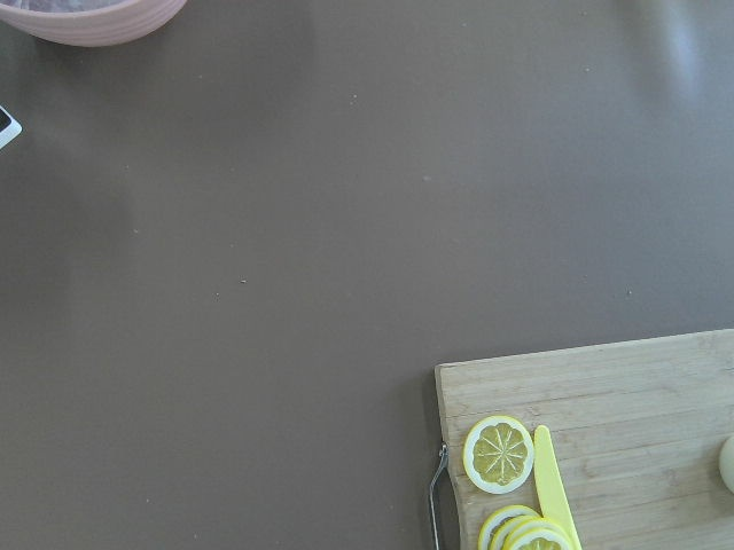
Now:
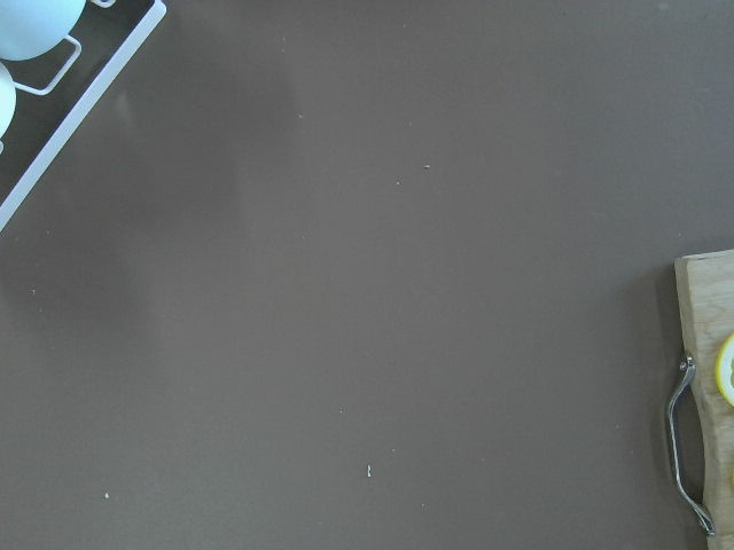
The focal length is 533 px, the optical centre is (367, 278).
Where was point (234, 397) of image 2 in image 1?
[97, 459]
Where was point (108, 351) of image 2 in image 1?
out of view
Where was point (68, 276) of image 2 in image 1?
out of view
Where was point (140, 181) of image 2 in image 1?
[28, 236]
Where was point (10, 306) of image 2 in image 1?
out of view
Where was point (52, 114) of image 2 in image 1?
out of view
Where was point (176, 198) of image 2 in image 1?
[64, 256]
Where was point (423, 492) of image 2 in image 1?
out of view
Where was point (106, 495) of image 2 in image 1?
out of view
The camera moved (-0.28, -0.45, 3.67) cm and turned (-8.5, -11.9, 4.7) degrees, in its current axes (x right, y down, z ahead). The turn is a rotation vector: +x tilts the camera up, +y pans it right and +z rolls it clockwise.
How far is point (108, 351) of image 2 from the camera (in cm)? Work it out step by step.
Same point in image 1: out of view, so can't triangulate
Estimated depth ≈ 36.2 cm
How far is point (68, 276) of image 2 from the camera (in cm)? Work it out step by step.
Same point in image 1: out of view, so can't triangulate
Estimated depth ≈ 36.2 cm
